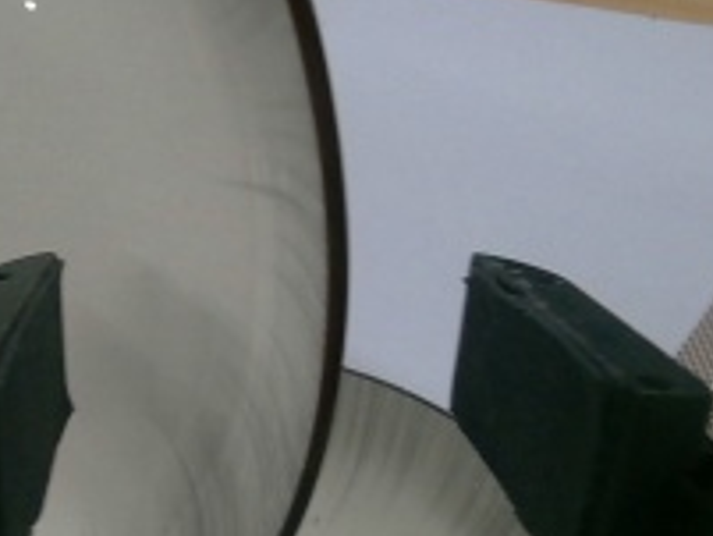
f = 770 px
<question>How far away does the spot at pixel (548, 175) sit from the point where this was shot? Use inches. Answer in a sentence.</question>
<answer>From where the picture was taken, the spot at pixel (548, 175) is about 12.2 inches away.</answer>
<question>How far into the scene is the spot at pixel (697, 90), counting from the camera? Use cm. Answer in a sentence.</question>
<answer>The camera is separated from the spot at pixel (697, 90) by 35.4 centimetres.</answer>
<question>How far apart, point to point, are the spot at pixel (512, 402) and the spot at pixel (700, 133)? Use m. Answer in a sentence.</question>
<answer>The direct distance between the spot at pixel (512, 402) and the spot at pixel (700, 133) works out to 0.269 metres.</answer>
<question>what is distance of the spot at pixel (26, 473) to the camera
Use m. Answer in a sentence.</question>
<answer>The spot at pixel (26, 473) is at a depth of 0.077 metres.</answer>
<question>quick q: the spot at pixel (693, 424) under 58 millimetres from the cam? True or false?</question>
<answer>false</answer>
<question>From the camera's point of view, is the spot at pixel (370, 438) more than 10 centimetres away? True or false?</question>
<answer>true</answer>
